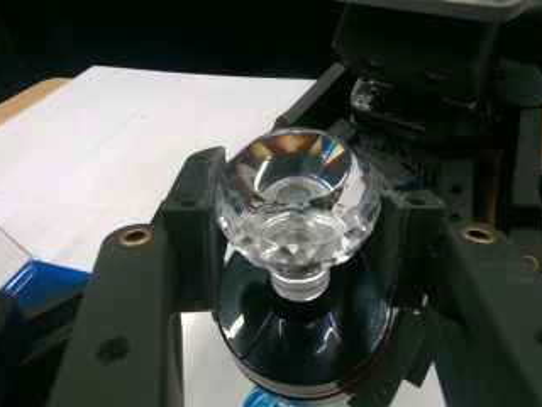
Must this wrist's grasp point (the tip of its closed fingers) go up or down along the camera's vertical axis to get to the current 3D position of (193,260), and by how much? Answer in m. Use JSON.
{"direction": "down", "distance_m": 0.017}

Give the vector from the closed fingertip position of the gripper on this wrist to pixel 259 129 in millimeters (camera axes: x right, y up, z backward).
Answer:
(-16, 72, -274)

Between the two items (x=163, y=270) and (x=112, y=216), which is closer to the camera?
(x=163, y=270)

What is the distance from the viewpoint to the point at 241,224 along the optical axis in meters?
0.082

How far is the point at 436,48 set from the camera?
0.102 metres

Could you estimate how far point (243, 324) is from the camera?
9.9 cm

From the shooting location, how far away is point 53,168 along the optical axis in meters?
0.350

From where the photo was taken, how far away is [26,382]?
6.1 cm

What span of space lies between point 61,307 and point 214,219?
0.115ft

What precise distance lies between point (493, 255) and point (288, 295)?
0.046 metres

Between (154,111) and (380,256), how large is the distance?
0.393 meters

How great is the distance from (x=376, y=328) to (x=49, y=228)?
0.278 metres

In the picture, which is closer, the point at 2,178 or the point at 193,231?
the point at 193,231

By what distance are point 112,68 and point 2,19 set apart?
93.7 cm

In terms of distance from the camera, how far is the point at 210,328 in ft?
0.699

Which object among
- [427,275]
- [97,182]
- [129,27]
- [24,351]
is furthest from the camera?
[129,27]

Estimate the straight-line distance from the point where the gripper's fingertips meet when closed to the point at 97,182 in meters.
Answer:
0.273

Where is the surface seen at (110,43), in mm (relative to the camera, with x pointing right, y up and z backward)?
(-493, 493, -1124)

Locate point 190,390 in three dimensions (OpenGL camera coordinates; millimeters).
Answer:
(-41, -96, -187)

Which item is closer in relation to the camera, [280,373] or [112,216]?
[280,373]

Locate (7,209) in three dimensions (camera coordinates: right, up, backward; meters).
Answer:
(-0.222, -0.005, -0.307)

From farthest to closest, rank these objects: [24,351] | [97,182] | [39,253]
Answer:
[97,182], [39,253], [24,351]

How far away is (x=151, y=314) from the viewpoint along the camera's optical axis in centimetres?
5.7

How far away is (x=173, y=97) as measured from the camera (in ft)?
1.488

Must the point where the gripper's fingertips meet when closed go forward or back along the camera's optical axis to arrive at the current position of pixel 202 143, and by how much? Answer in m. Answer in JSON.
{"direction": "forward", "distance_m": 0.262}

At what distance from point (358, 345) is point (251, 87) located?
414 millimetres

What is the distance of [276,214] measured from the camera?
79 millimetres
